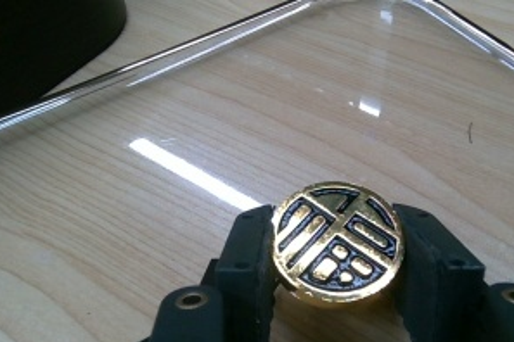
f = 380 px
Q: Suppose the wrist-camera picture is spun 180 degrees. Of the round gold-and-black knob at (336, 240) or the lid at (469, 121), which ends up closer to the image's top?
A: the round gold-and-black knob
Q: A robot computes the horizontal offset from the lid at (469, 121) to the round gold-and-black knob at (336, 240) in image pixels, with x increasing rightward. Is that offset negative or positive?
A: negative
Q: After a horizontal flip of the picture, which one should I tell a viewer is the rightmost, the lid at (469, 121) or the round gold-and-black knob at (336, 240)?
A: the round gold-and-black knob
